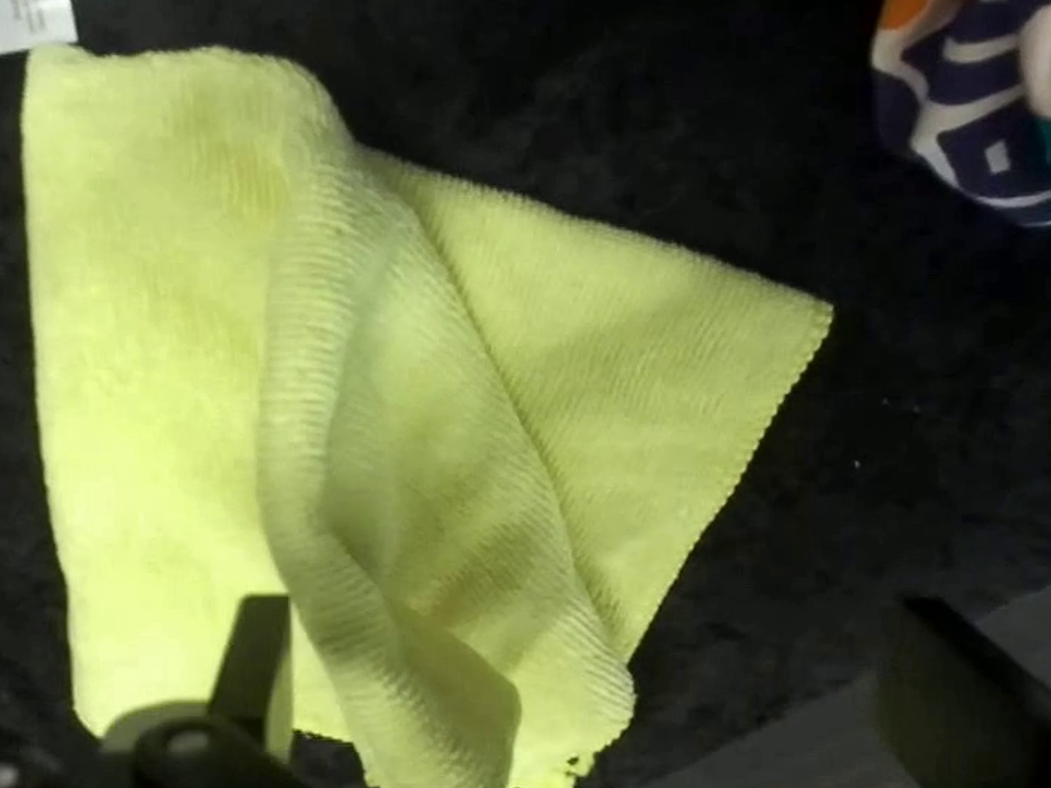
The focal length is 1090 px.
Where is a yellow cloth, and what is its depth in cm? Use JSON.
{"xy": [414, 393], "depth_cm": 22.0}
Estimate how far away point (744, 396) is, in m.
0.233
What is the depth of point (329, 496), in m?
0.191
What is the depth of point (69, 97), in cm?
20.3
